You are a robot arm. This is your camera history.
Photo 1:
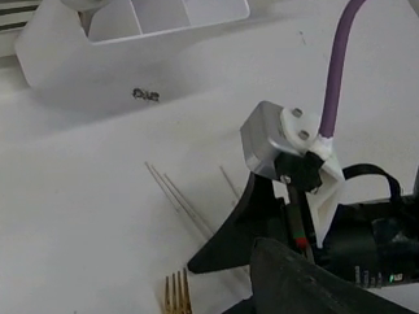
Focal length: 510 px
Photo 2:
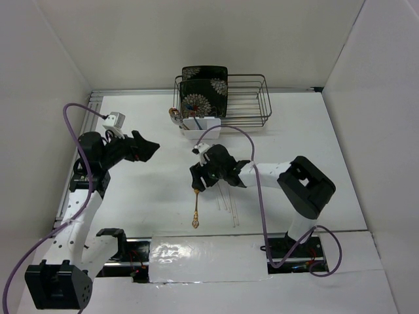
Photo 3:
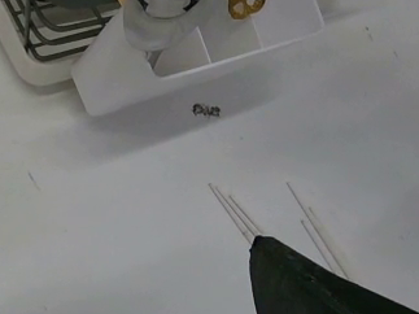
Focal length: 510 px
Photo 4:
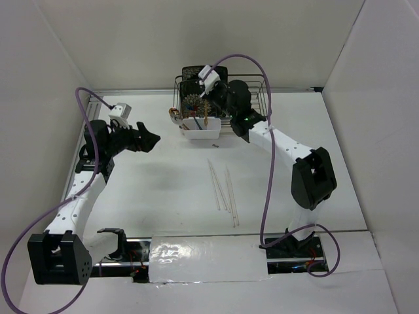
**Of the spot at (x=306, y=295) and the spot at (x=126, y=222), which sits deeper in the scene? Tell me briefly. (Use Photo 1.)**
I think the spot at (x=126, y=222).

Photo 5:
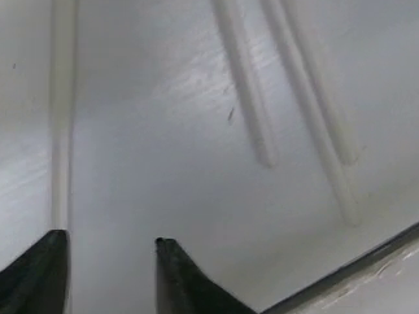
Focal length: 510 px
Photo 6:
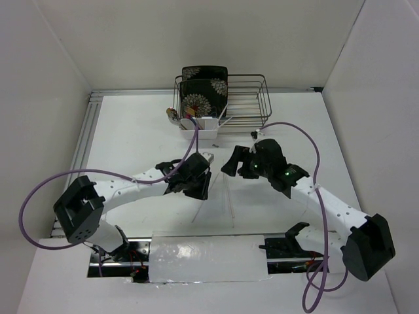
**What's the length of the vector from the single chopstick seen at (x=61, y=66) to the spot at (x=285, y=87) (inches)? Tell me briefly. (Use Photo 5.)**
The distance is about 3.7 inches.

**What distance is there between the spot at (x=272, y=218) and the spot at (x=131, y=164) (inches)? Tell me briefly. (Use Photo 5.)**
About 3.0 inches apart.

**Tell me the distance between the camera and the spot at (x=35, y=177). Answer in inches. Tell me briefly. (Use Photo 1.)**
Its depth is about 15.3 inches.

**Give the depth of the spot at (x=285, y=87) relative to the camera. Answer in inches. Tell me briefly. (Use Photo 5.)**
Roughly 8.8 inches from the viewpoint.

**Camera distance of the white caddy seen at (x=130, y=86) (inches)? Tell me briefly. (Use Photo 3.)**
About 11.9 inches.

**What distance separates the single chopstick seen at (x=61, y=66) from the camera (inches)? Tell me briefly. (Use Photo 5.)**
Close to 7.1 inches.

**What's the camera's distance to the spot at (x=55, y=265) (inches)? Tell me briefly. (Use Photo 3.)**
The depth is 13.7 inches.

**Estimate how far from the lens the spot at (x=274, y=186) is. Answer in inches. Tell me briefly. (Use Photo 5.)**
The camera is 9.4 inches from the spot at (x=274, y=186).

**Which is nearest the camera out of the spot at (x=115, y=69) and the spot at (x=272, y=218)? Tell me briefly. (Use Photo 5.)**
Going with the spot at (x=115, y=69).

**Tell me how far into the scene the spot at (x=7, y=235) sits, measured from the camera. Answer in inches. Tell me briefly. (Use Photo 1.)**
Estimated at 14.1 inches.

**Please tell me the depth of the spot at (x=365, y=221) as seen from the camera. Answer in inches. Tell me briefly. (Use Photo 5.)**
Looks like 10.6 inches.

